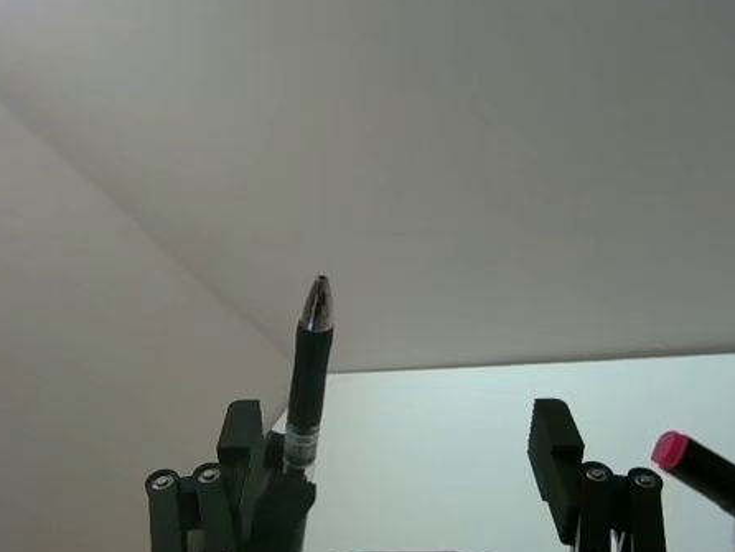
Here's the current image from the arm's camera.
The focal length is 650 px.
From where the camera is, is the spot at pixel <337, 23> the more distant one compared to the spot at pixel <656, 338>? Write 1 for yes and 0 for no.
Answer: 0
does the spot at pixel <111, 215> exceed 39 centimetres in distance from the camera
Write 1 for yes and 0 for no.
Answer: 1
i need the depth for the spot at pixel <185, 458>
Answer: Approximately 92.8 centimetres
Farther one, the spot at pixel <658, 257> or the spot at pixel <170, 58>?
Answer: The spot at pixel <170, 58>
